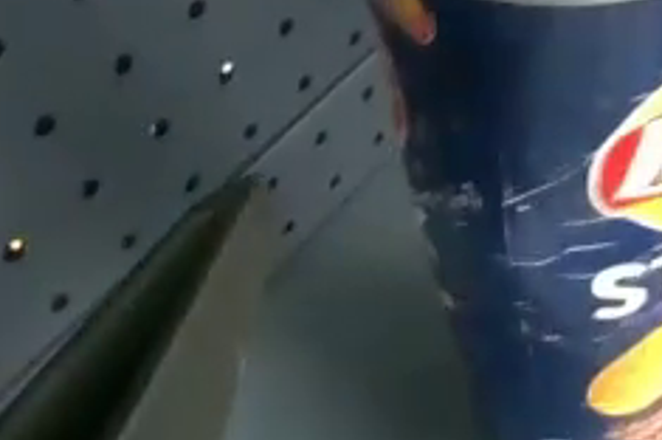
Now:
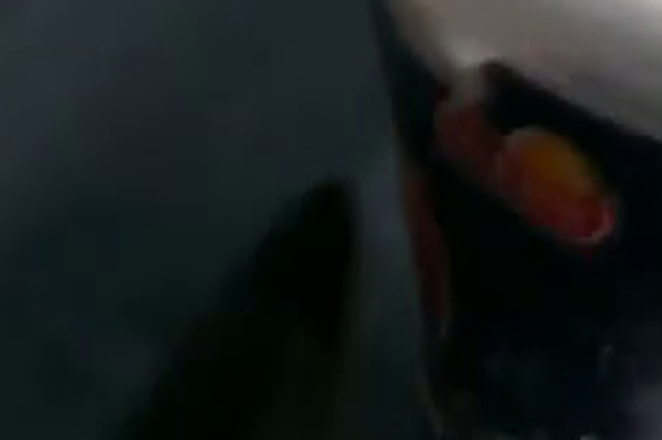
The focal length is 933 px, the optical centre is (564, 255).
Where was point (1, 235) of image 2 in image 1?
out of view
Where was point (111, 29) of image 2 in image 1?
hidden
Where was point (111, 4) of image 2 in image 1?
hidden
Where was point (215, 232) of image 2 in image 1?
out of view
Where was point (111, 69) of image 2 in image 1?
hidden
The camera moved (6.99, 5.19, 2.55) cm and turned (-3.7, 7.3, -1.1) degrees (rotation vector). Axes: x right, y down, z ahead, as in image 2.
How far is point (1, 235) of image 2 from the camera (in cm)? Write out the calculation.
Match in image 1: out of view, so can't triangulate
Depth ≈ 27.0 cm
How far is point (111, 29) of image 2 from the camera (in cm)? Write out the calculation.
Match in image 1: hidden, so can't triangulate
Depth ≈ 31.3 cm
